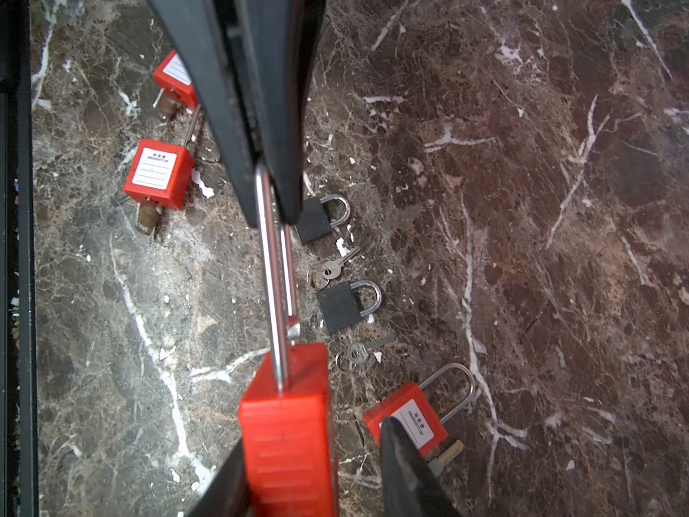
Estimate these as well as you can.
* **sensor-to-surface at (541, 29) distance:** 332 millimetres
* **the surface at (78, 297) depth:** 212 millimetres
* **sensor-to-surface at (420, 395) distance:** 211 millimetres
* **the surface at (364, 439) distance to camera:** 218 millimetres
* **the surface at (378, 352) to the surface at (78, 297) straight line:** 241 millimetres
